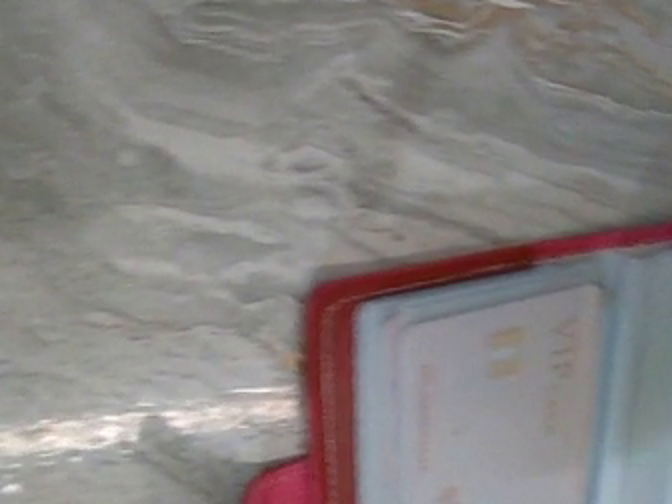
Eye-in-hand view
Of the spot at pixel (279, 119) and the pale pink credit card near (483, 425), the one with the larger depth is the pale pink credit card near (483, 425).
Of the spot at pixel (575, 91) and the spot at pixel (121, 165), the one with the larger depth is the spot at pixel (575, 91).
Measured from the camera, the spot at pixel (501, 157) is 17.6cm away.
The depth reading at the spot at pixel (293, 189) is 15.6cm.
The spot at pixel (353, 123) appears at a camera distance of 15.8cm.
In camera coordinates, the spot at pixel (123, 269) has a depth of 14.5cm.
